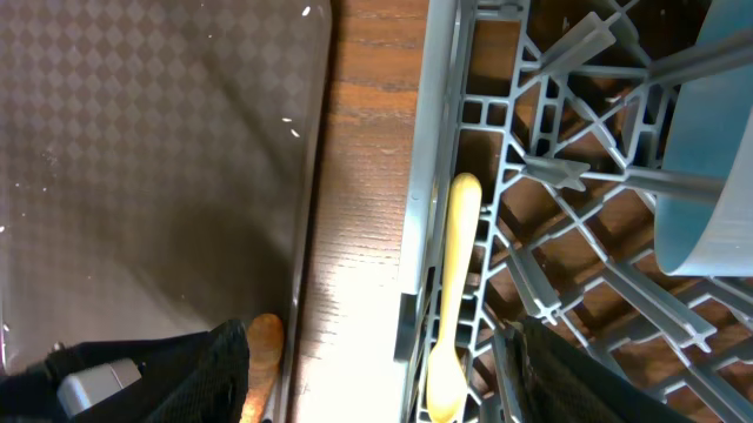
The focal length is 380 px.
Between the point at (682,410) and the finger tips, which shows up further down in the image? The point at (682,410) is further down in the image.
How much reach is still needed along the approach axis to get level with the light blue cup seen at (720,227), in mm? The forward offset of the light blue cup seen at (720,227) from the gripper's fingertips along the gripper's axis is 23 mm.
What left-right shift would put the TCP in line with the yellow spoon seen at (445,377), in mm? To be in line with the yellow spoon seen at (445,377), the fingertips should slide 45 mm right.
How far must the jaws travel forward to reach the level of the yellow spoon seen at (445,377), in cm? The along-axis distance from the fingertips to the yellow spoon seen at (445,377) works out to 10.4 cm.
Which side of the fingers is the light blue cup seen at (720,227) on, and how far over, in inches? To line the gripper up with the light blue cup seen at (720,227), it needs to move 3.8 in right.
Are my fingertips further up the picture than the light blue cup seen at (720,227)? No.
